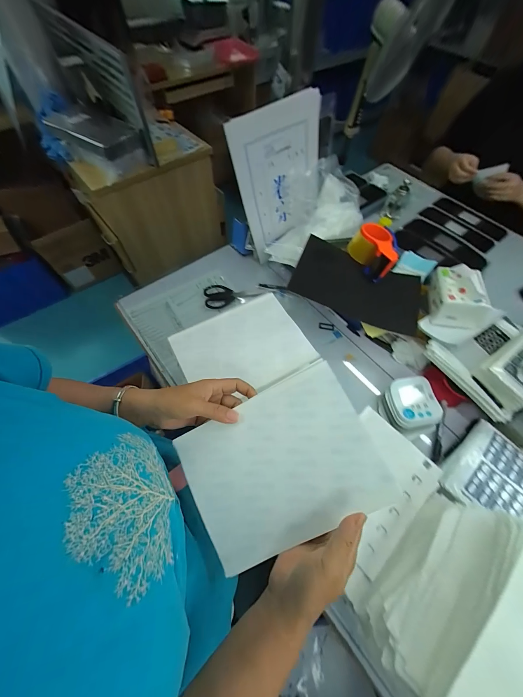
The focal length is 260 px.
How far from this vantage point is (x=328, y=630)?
84.7cm

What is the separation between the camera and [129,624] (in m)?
0.193

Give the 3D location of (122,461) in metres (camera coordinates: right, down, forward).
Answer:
(-0.136, 0.111, 0.256)

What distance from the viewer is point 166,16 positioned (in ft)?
3.779

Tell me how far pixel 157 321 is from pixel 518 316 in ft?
3.242

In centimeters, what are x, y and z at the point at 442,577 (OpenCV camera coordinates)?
(24.8, 31.4, 35.9)

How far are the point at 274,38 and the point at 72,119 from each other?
42.46 inches

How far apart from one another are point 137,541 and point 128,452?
0.078 meters

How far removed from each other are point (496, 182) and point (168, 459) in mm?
1247

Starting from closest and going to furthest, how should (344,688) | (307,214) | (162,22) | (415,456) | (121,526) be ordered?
(121,526)
(415,456)
(307,214)
(344,688)
(162,22)

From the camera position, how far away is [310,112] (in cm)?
53.6

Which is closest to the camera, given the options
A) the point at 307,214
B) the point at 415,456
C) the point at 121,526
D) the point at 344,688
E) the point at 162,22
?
the point at 121,526

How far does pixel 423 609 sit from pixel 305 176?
82.0 centimetres

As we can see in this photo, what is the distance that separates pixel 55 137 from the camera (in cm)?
92.7

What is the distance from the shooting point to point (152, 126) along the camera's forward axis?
1.007 metres

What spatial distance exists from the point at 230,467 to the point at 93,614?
0.170 metres

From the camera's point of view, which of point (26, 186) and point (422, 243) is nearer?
point (422, 243)

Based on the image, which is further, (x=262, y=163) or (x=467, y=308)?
(x=262, y=163)

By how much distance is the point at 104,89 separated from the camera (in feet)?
2.822

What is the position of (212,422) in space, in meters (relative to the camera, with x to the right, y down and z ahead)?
(-0.064, 0.097, 0.342)

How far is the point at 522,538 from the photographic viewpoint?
0.340 meters

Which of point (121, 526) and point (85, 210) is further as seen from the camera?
point (85, 210)

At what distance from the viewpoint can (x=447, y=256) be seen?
0.732 m
